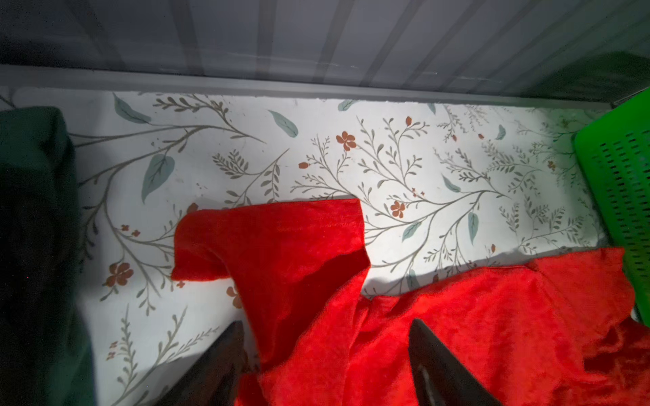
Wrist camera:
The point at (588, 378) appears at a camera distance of 22.4 centimetres.
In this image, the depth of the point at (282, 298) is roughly 15.7 centimetres.
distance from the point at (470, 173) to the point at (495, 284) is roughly 10.9 centimetres
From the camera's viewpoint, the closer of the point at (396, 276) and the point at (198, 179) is the point at (198, 179).
